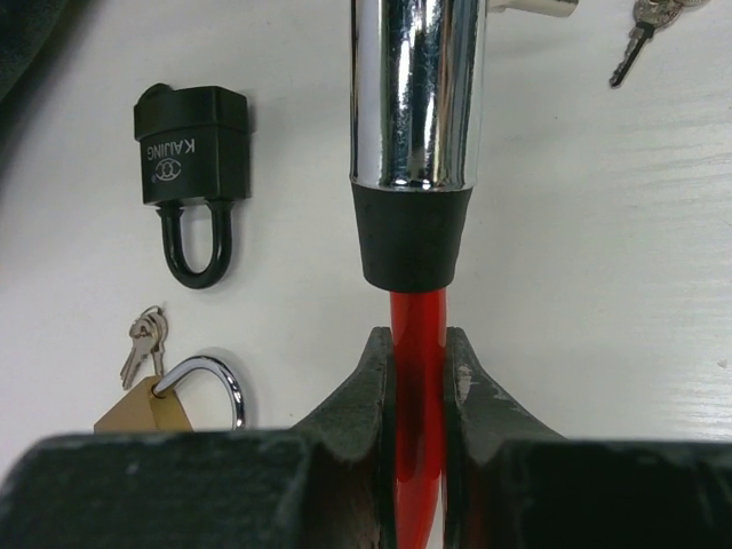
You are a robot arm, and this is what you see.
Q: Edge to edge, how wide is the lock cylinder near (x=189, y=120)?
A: 51mm.
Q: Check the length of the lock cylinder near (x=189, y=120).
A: 90mm.
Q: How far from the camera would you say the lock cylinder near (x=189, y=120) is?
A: 216mm.
